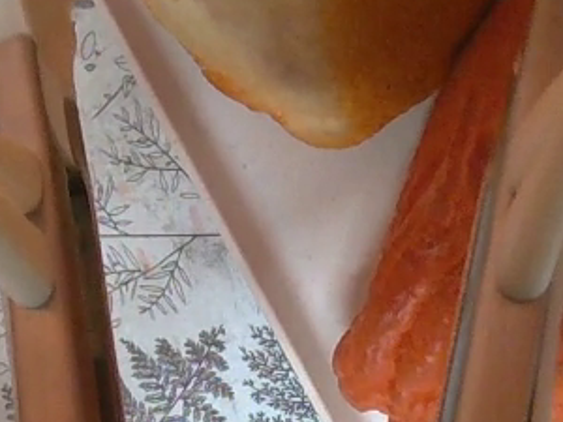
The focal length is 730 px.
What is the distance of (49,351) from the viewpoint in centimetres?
7.5

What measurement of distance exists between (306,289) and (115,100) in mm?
82

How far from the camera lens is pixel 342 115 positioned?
15.3 centimetres

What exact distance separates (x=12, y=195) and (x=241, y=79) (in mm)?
86

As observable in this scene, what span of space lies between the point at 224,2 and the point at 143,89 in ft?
0.242

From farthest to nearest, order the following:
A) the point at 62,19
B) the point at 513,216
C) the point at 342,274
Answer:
the point at 342,274
the point at 62,19
the point at 513,216

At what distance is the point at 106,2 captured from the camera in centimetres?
21.0

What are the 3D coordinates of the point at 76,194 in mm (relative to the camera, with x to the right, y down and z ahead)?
(-24, -2, 84)

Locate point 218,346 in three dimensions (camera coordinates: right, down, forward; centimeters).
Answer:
(-1.9, 4.0, 21.3)

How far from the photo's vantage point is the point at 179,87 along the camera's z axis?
205 millimetres

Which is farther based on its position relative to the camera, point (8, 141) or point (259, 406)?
point (259, 406)

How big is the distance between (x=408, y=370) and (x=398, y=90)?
5.7 cm

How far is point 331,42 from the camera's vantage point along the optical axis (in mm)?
139

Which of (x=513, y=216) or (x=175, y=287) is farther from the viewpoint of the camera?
(x=175, y=287)

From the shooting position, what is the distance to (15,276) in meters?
0.075

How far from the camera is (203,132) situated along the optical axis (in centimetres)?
20.3

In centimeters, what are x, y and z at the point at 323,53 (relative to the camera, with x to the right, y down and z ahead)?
(0.8, -2.9, 14.1)

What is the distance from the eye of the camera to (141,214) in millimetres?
220

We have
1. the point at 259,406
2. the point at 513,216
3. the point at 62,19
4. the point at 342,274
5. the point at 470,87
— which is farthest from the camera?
the point at 259,406

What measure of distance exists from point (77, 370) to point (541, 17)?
6.8cm

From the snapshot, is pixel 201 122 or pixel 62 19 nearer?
pixel 62 19

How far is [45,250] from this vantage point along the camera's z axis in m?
0.077
